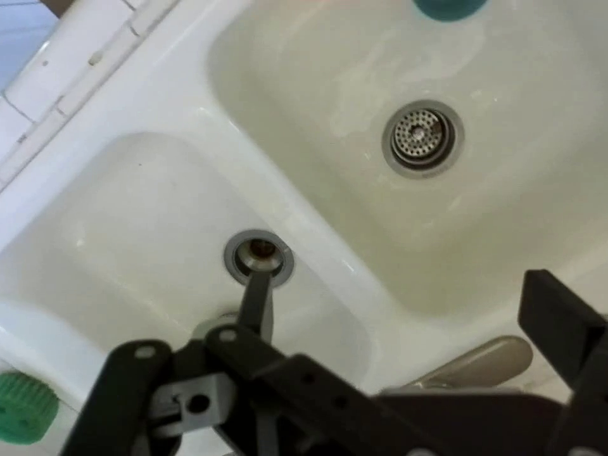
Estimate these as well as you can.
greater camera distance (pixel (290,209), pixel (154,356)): Pixel (290,209).
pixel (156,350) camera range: 11 cm.
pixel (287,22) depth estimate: 59 cm.
